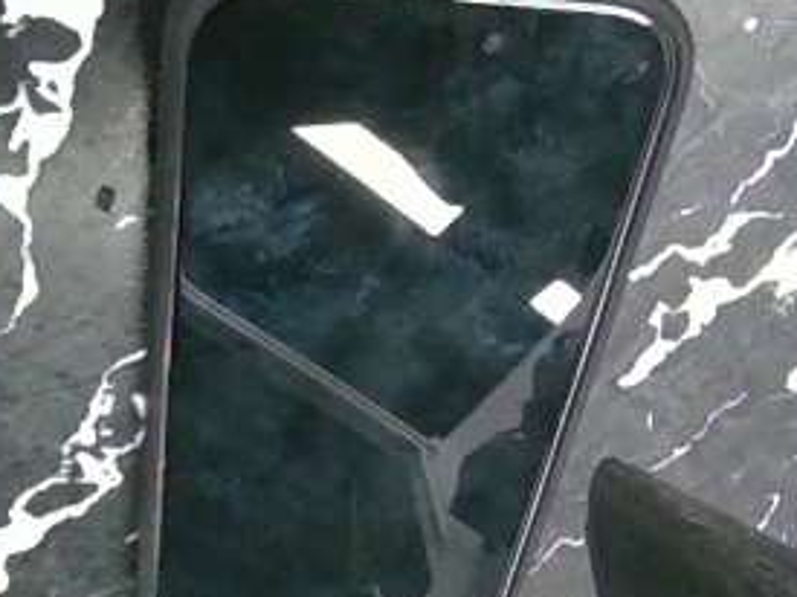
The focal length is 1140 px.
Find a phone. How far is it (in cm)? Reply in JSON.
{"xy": [412, 137], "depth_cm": 16.4}
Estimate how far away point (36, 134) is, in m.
0.169
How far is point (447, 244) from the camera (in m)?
0.176
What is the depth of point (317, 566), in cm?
21.6
